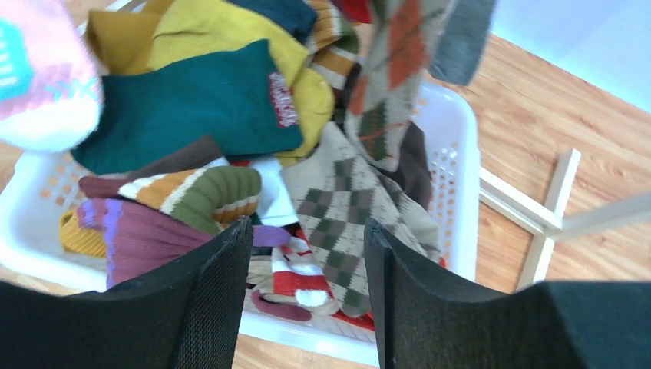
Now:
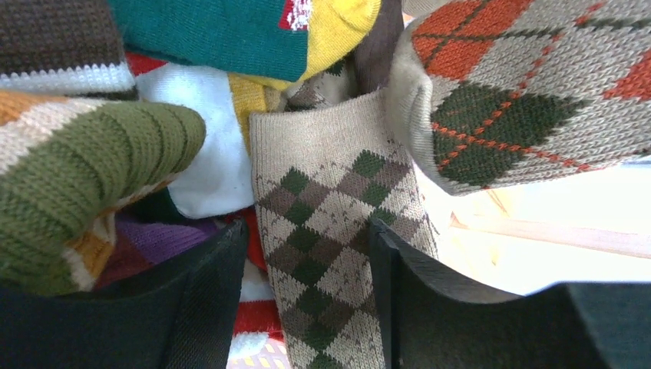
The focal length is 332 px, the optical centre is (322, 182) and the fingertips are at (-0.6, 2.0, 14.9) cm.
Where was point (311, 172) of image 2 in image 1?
[322, 187]
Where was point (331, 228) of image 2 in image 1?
[339, 214]
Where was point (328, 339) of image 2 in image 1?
[348, 279]
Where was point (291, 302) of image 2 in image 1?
[324, 262]
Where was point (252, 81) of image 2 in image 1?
[287, 157]
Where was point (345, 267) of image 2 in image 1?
[349, 234]
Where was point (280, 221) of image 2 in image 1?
[310, 219]
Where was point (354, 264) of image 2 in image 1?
[355, 231]
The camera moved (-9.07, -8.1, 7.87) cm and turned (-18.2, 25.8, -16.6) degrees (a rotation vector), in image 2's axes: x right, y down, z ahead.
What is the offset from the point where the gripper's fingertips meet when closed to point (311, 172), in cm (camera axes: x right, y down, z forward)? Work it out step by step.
Same point in image 1: (322, 187)
Lens distortion: small
Without the rotation = (322, 187) rotated by (18.2, -25.8, 16.6) degrees = (174, 48)
Parallax in x = 174 − 311 = -137 px
Pixels from centre = 174 − 322 = -148 px
Depth = (focal length × move right − pixels from centre × move ahead) / parallax = (332 × (-9.07) − (-148) × 7.87) / (-137) = (-3011.24 − (-1164.76)) / (-137) = -1846.48 / (-137) = 13.5 cm
Right of the camera = (x − centre x) × depth / focal length = (311 − 322) × 13.5 / 332 = -0.4 cm
Down from the camera = (y − centre y) × depth / focal length = (172 − 182) × 13.5 / 332 = -0.4 cm
From the fingertips = (right, down, depth) − fingertips = (-0.4, -0.4, 13.5) − (-0.6, 2.0, 14.9) = (0.2, -2.4, -1.4) cm
Between the fingers? no
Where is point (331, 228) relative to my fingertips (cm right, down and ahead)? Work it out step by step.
Same point in image 1: (339, 214)
Lens distortion: small
Without the rotation = (339, 214) rotated by (18.2, -25.8, 16.6) degrees = (187, 85)
Parallax in x = 187 − 331 = -144 px
Pixels from centre = 187 − 322 = -135 px
Depth = (focal length × move right − pixels from centre × move ahead) / parallax = (332 × (-9.07) − (-135) × 7.87) / (-144) = (-3011.24 − (-1062.45)) / (-144) = -1948.79 / (-144) = 13.5 cm
Right of the camera = (x − centre x) × depth / focal length = (331 − 322) × 13.5 / 332 = 0.4 cm
Down from the camera = (y − centre y) × depth / focal length = (228 − 182) × 13.5 / 332 = 1.9 cm
From the fingertips = (right, down, depth) − fingertips = (0.4, 1.9, 13.5) − (-0.6, 2.0, 14.9) = (1.0, -0.1, -1.4) cm
Between the fingers? maybe
